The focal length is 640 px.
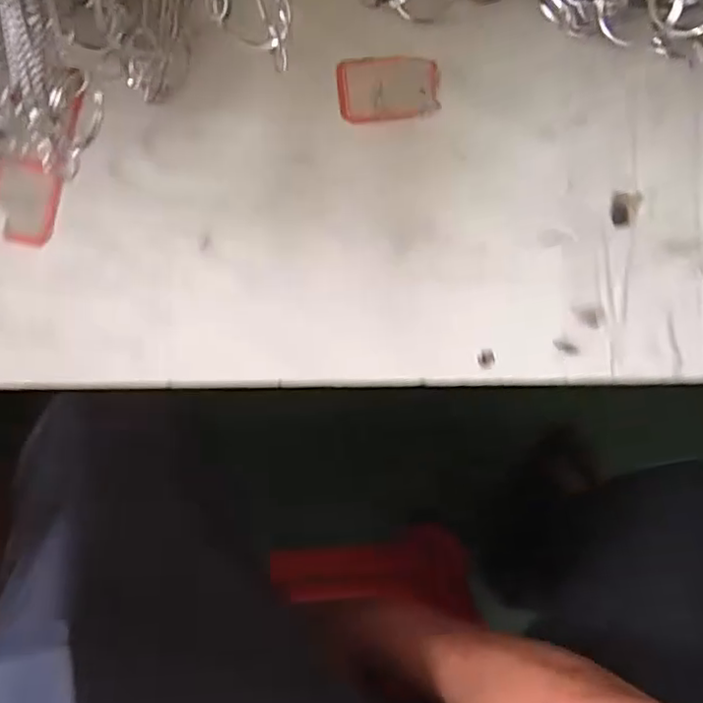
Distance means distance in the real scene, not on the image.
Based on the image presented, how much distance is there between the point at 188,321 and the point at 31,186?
0.232 feet

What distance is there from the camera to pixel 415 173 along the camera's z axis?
0.23 m

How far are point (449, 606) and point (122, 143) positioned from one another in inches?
24.97

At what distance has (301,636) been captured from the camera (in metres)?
0.42

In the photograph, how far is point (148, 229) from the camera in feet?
0.73

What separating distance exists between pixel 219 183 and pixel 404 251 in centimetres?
7.0

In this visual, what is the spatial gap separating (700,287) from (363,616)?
30.5 centimetres

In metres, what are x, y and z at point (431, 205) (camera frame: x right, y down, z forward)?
(0.029, -0.053, 0.230)

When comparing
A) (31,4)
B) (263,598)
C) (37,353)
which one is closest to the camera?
(31,4)

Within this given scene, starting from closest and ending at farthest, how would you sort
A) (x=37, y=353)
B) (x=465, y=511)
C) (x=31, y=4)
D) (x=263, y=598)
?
(x=31, y=4) < (x=37, y=353) < (x=263, y=598) < (x=465, y=511)

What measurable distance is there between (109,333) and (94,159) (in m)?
0.06

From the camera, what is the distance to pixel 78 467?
38.7cm

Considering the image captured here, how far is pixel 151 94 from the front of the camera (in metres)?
0.22

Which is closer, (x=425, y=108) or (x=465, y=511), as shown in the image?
(x=425, y=108)

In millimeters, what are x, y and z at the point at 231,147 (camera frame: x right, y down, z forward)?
(-42, -72, 224)

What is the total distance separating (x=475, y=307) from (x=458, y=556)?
551 mm

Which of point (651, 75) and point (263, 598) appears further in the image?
point (263, 598)

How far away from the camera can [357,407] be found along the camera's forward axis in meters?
0.76

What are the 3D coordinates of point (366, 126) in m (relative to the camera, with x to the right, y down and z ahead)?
(0.005, -0.080, 0.227)

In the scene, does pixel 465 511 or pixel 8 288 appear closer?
pixel 8 288

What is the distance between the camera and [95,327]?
22.1cm

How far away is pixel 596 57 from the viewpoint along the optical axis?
0.23m

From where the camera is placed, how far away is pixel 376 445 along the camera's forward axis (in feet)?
2.49
